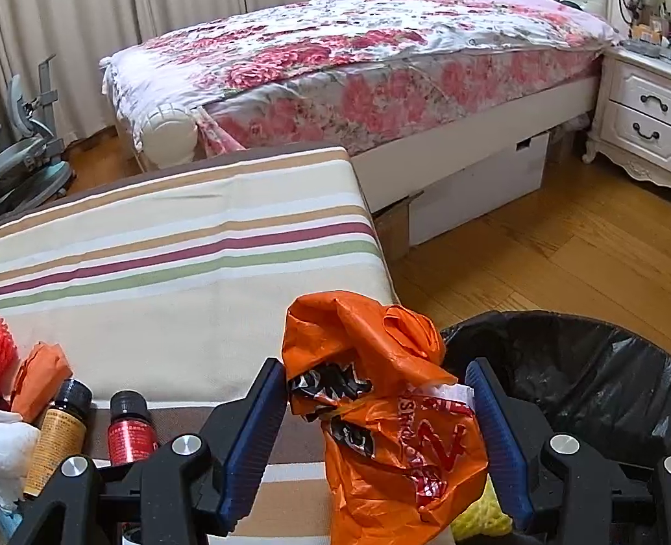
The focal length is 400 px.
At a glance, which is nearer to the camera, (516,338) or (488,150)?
(516,338)

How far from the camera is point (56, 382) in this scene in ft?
0.609

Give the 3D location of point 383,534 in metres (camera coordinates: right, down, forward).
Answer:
(0.011, 0.069, 0.089)

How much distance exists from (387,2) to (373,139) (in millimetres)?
1206

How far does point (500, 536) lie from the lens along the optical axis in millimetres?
225

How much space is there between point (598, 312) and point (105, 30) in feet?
10.010

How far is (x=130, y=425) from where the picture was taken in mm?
149

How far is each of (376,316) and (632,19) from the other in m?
2.037

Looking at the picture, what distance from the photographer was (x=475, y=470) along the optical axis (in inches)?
3.42

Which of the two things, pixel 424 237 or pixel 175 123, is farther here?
pixel 424 237

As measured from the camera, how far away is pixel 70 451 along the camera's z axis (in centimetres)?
14.7

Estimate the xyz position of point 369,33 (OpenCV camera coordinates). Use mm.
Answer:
(64, -537, 784)

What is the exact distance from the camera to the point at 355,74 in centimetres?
69.9

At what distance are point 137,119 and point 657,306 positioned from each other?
1348mm

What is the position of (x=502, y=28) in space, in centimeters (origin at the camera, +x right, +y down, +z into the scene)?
(44.8, -68.6, 89.4)

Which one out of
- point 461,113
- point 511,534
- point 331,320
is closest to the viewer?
point 331,320

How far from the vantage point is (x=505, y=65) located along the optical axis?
35.63 inches

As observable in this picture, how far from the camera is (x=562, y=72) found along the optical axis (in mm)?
1074

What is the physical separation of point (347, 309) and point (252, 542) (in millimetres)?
103

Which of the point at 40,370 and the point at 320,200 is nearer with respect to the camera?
the point at 40,370

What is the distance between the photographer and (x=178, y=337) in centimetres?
20.7

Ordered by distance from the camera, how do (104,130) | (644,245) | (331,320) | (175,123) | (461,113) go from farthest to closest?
1. (104,130)
2. (644,245)
3. (461,113)
4. (175,123)
5. (331,320)
